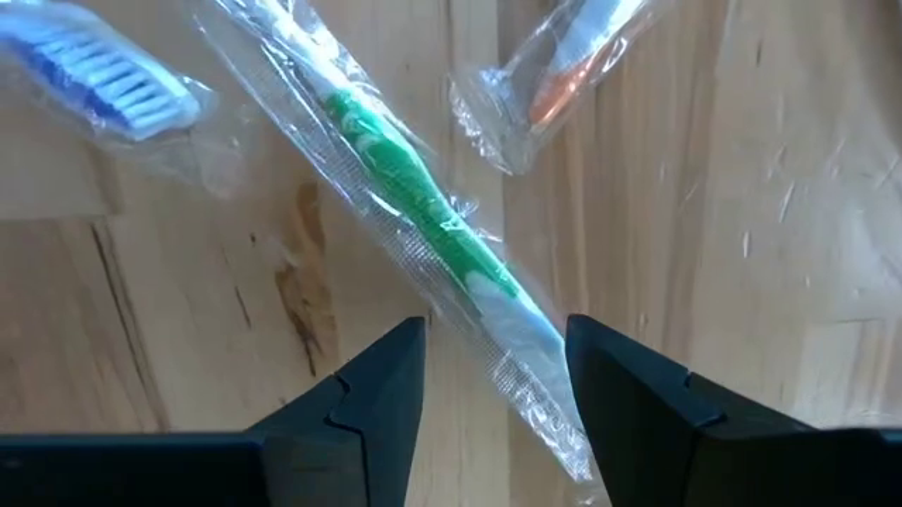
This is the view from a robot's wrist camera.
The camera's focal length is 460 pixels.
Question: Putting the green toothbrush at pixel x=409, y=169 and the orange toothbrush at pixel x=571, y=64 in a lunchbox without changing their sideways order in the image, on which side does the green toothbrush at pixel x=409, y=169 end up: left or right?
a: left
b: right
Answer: a

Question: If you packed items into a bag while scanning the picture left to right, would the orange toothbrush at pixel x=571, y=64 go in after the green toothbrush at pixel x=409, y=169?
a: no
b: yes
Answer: b

